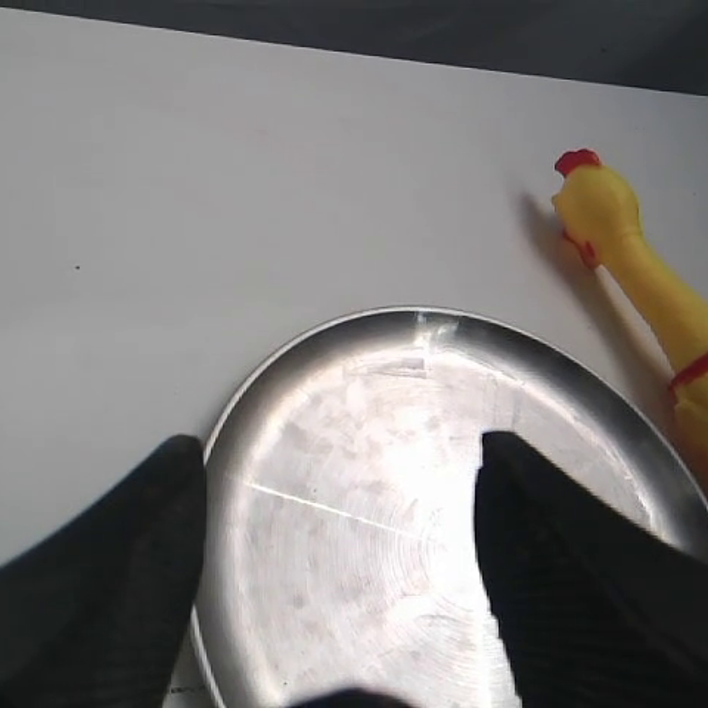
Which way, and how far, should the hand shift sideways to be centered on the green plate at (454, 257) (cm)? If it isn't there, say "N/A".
N/A
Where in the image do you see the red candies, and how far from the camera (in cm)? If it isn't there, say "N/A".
N/A
At which pixel can you see the plate, and how far away, in cm? If it isn't there, say "N/A".
(354, 444), 35.2 cm
Do you see a chicken anywhere? Reply YES or NO.
YES
